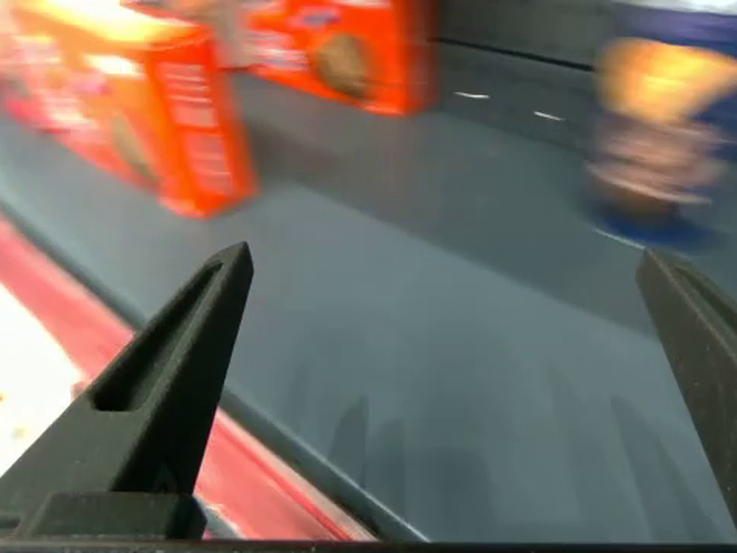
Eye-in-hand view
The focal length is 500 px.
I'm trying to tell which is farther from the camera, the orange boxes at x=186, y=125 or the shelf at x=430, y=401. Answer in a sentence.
Depth comparison of the orange boxes at x=186, y=125 and the shelf at x=430, y=401: the farther is the orange boxes.
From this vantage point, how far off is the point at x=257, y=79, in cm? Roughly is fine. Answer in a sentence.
The distance between the lens and the point at x=257, y=79 is 50 centimeters.
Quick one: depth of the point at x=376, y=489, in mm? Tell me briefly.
The point at x=376, y=489 sits 200 millimeters from the camera.
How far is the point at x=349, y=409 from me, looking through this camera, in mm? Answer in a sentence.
From where the picture was taken, the point at x=349, y=409 is about 225 millimeters away.
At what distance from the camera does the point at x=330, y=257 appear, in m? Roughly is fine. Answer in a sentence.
Measured from the camera, the point at x=330, y=257 is 0.30 meters away.
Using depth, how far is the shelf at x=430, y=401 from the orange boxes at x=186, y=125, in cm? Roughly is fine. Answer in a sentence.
From the shelf at x=430, y=401 to the orange boxes at x=186, y=125 it is 21 centimeters.
